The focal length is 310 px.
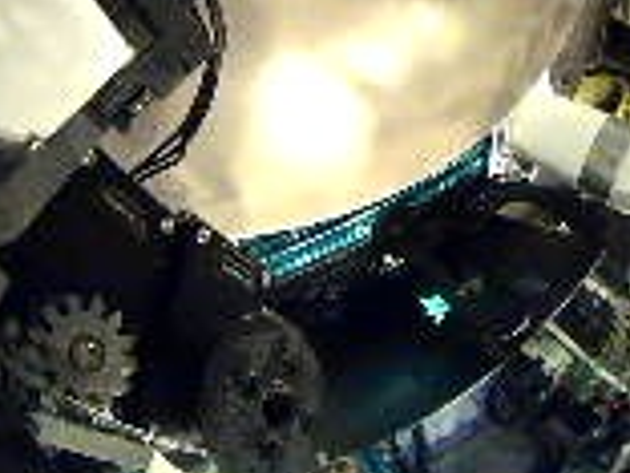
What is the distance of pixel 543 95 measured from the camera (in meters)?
0.32

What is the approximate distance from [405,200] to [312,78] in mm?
244

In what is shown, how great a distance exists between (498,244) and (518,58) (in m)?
0.28

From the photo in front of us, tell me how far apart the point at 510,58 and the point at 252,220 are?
0.23 m

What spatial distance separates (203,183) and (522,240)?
42.3 centimetres

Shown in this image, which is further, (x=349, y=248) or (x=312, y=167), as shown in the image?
(x=349, y=248)

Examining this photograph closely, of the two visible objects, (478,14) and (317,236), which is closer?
(478,14)

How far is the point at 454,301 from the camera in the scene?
0.32 m

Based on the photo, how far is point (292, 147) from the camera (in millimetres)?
168

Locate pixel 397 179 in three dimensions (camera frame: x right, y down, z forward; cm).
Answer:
(6.1, -3.8, 22.7)

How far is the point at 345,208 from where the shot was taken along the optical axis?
223 millimetres

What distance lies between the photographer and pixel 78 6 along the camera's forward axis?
3.00 inches

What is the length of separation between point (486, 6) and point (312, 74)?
0.14 m

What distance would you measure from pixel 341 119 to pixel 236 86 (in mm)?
66

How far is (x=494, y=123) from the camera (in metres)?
0.24

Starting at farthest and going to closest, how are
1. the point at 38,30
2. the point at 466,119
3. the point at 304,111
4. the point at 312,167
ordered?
1. the point at 466,119
2. the point at 312,167
3. the point at 304,111
4. the point at 38,30

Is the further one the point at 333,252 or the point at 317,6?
the point at 333,252

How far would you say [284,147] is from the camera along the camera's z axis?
166mm

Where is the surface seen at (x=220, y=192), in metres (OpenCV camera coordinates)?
(-0.052, -0.022, 0.172)

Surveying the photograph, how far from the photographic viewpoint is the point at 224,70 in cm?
12.1

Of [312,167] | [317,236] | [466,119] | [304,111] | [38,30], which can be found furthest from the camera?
[317,236]

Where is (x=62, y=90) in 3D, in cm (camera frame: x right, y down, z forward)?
(-11.3, -4.9, 10.0)

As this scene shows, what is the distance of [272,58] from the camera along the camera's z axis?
12.6 centimetres
